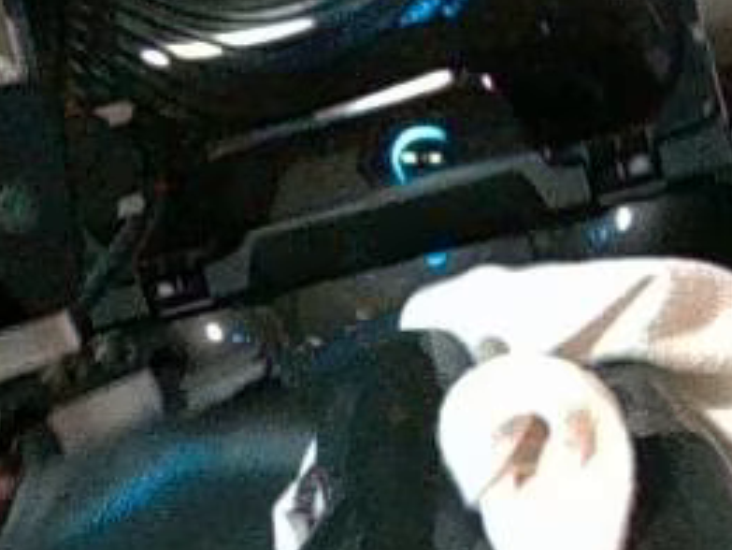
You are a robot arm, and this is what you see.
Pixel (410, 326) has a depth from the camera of 9.1 centimeters.
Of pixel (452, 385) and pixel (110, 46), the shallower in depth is pixel (452, 385).
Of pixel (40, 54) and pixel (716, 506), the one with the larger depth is pixel (40, 54).
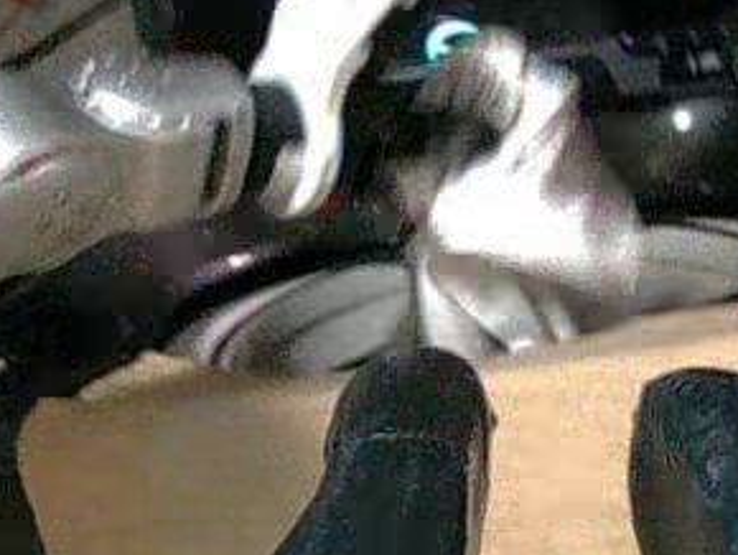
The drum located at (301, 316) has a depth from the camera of 74.2 centimeters.
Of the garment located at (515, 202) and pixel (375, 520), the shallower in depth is pixel (375, 520).
